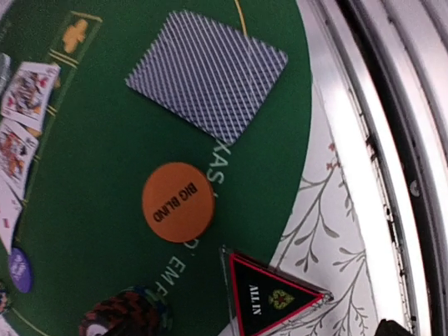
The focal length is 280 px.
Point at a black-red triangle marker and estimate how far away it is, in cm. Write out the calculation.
Pixel: (268, 299)
Opposite edges: (233, 298), (310, 287)
Size in the image = √((310 - 233)² + (298 - 287)²) = 78 px
Real size ≈ 4.5 cm
Depth = focal length · real size / size in the image = 280 · 4.5 / 78 = 16.2 cm
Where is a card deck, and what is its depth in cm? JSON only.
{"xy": [24, 102], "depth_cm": 20.3}
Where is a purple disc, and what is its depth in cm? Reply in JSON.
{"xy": [19, 263], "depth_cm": 20.9}
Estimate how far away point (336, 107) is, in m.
0.154
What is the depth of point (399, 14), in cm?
13.7
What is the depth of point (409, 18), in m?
0.135
